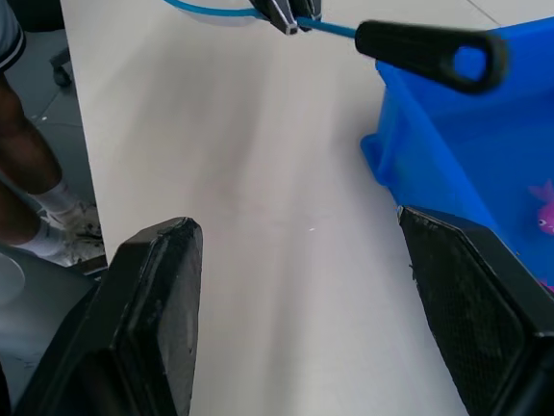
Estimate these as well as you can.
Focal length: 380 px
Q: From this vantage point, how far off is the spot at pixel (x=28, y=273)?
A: 13.2 in.
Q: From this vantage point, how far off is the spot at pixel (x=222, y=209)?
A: 11.1 in.
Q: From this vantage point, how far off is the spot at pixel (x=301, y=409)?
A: 8.2 in.
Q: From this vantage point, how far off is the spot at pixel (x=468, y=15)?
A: 15.7 in.
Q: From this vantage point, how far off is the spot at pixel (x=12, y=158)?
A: 32.5 in.
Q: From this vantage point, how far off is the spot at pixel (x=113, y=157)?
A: 12.3 in.
